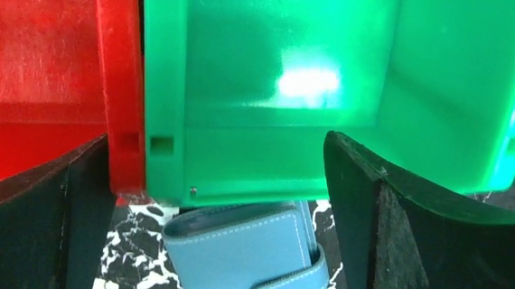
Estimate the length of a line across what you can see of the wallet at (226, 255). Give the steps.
True size ~ 8.5 cm
Edges: (170, 257), (323, 253)
Size in pixels = sqrt((323 - 170)**2 + (257 - 253)**2) = 153 px
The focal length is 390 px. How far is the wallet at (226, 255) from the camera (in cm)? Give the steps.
Depth = focal length * true size / size in pixels = 390 * 8.5 / 153 = 21.7 cm
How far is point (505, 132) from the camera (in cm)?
12.6
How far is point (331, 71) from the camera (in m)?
0.19
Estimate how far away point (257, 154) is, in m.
0.17
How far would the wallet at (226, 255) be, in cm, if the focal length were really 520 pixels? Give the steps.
Depth = focal length * true size / size in pixels = 520 * 8.5 / 153 = 28.9 cm
